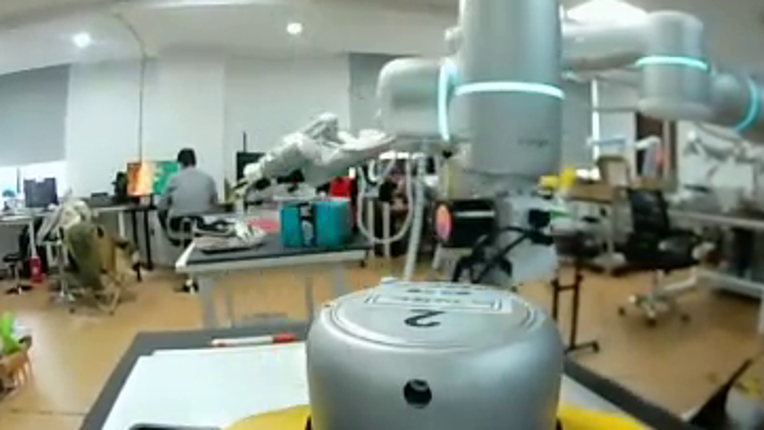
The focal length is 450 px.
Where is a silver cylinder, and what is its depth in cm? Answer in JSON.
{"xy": [508, 96], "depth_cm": 36.4}
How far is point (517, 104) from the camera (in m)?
0.36
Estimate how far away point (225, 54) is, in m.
4.47
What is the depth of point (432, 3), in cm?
392.9
